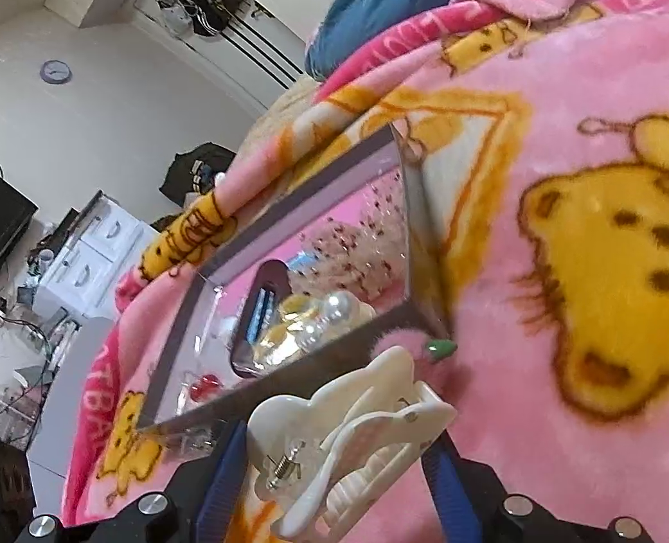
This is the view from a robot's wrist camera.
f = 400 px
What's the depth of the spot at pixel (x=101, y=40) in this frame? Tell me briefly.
Relative to the camera, the spot at pixel (x=101, y=40) sits at a depth of 2.3 m.

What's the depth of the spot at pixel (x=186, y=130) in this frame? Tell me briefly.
Relative to the camera, the spot at pixel (x=186, y=130) sits at a depth of 2.6 m.

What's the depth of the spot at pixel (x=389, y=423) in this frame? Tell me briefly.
Relative to the camera, the spot at pixel (x=389, y=423) sits at a depth of 0.1 m.

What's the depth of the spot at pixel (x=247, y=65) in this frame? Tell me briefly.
Relative to the camera, the spot at pixel (x=247, y=65) sits at a depth of 3.0 m.

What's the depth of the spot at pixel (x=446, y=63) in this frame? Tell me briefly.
Relative to the camera, the spot at pixel (x=446, y=63) sits at a depth of 0.4 m.

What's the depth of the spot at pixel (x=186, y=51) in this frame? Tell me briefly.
Relative to the camera, the spot at pixel (x=186, y=51) sits at a depth of 2.9 m.

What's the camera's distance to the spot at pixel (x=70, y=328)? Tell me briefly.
Seen from the camera, the spot at pixel (x=70, y=328) lies at a depth of 1.3 m.

